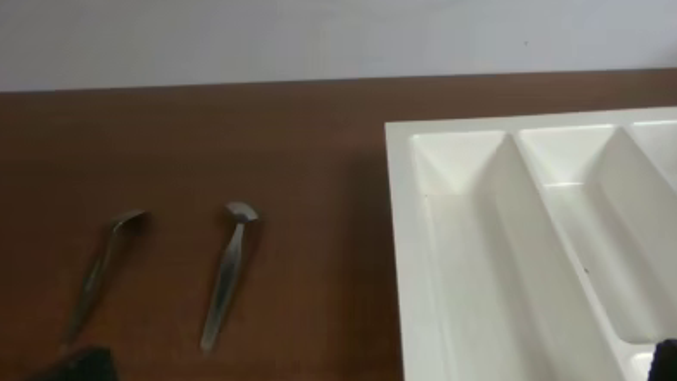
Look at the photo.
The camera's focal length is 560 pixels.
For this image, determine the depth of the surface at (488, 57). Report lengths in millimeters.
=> 594
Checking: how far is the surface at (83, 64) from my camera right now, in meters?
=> 0.639
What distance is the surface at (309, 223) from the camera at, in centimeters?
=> 41.0
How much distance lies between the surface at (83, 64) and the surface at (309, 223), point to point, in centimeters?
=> 38.2
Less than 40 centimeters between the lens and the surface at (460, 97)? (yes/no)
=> no
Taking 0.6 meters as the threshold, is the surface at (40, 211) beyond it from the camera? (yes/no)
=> no
